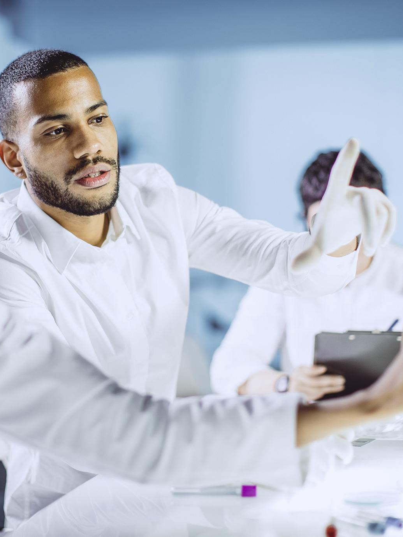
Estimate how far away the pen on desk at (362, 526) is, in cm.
95.8
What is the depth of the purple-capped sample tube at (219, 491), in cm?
107.7
